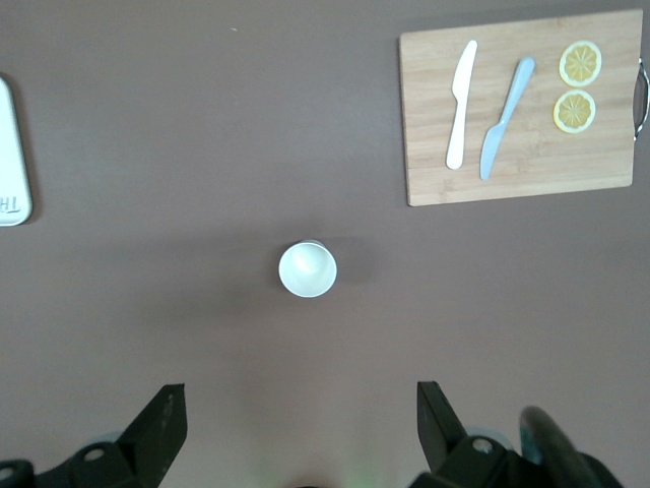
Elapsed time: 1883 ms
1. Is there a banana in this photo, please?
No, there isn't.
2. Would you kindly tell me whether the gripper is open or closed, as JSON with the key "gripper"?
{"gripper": "open"}
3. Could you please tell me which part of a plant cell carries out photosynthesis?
Photosynthesis takes place in the chloroplasts.
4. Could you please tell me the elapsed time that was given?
1883 ms
5. Report the depth value at the tray near (11, 153).
Along the camera's viewing axis, the tray near (11, 153) is 57.3 cm out.
6. How far is point (397, 319) from me, looking through this camera?
Measured from the camera, point (397, 319) is 62.8 cm away.
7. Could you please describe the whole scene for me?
A plain grey-brown surface is seen from above, with a small white round cup or bowl near the middle. At the upper right is a light wooden board holding two pale knives and two lemon slices, and part of a white object with rounded corners shows at the left edge. Two black gripper fingers reach in from the bottom.
